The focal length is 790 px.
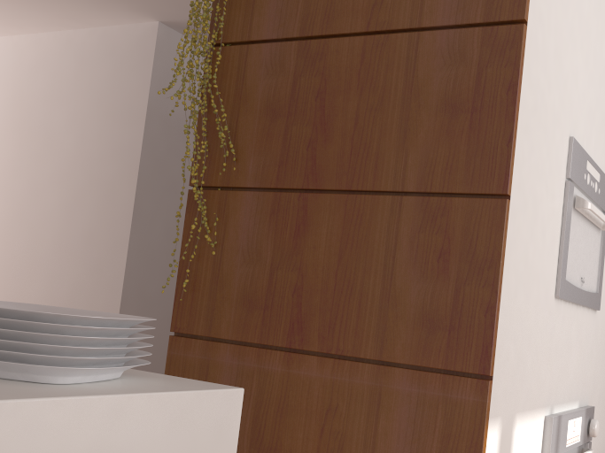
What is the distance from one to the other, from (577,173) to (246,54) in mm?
997

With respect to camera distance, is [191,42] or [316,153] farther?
[191,42]

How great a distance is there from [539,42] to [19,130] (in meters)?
4.14

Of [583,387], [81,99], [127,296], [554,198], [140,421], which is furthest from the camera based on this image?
[81,99]

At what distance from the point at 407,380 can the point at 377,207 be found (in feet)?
1.36

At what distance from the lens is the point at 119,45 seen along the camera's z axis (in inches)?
192

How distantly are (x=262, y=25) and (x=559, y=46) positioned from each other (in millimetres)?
784

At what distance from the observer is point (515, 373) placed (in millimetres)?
1824

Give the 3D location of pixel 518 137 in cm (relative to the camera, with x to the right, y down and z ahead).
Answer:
(49, -20, 175)

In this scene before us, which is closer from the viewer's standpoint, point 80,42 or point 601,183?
point 601,183

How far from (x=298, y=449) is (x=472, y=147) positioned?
0.83 meters

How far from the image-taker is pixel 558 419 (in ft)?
7.00

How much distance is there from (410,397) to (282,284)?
0.44 meters

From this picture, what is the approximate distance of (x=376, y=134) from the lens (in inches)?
74.9

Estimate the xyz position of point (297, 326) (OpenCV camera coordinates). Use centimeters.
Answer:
(-1, 25, 194)

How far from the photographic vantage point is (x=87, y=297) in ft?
15.5

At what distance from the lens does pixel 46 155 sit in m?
5.08

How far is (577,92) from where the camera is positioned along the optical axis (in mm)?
2214

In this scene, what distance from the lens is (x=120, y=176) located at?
472cm

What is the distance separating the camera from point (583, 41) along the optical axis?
225 cm

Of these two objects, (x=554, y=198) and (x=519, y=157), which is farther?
(x=554, y=198)

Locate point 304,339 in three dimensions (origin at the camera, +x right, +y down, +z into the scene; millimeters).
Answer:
(5, 277, 1919)

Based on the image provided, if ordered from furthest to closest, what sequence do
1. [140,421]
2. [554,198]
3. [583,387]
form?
[583,387] > [554,198] > [140,421]
